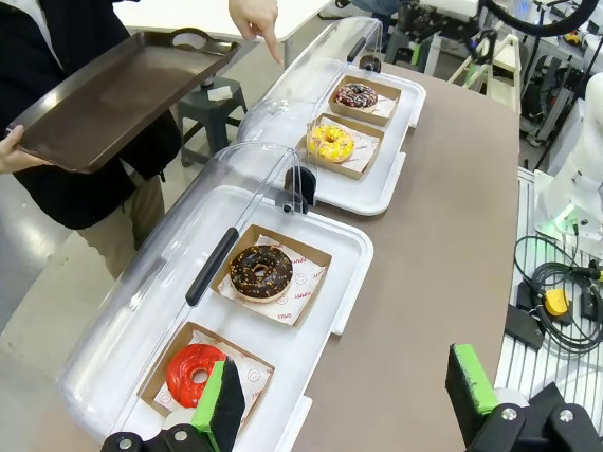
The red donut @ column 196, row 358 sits 483 mm from the camera.
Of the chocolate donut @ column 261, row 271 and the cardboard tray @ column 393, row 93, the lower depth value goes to the chocolate donut.
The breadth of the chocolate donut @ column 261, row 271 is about 93 mm.
